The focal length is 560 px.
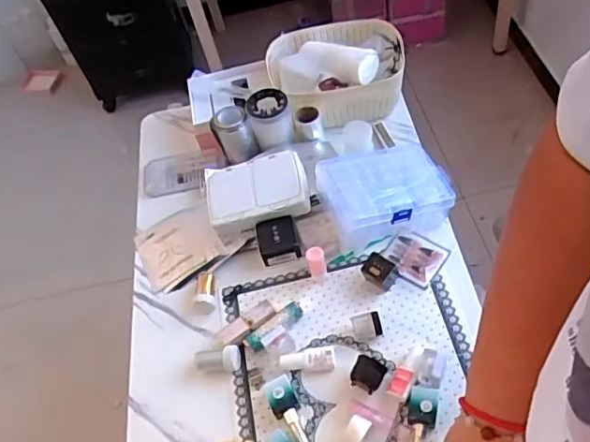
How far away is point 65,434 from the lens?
1498 mm

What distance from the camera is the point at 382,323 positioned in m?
0.70

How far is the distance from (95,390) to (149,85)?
4.093ft

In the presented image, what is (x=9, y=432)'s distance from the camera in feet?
5.01

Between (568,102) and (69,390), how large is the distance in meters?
1.52

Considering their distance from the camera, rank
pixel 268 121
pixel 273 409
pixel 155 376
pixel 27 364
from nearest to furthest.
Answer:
pixel 273 409, pixel 155 376, pixel 268 121, pixel 27 364

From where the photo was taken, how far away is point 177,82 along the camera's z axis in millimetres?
2350

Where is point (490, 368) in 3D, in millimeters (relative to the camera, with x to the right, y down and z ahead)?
(152, 115, 422)

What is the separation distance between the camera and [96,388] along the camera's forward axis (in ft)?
5.00

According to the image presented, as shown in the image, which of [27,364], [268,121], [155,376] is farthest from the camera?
[27,364]

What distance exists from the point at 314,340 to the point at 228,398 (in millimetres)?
122

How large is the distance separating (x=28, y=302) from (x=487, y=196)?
142.2 cm

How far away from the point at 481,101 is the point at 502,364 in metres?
1.64

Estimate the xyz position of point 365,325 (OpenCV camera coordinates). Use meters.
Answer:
(0.087, 0.128, 0.678)

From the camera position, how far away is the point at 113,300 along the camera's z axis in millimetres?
1675

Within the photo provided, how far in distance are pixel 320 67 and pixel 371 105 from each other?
0.10 metres

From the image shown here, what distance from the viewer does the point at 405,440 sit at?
0.59 meters

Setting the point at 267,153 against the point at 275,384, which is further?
the point at 267,153

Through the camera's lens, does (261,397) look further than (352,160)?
No

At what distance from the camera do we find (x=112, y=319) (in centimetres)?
163.1

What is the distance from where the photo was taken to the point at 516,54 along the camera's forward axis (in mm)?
1945

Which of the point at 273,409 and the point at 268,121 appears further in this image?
the point at 268,121

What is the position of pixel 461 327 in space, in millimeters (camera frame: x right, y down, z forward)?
(205, 131, 674)
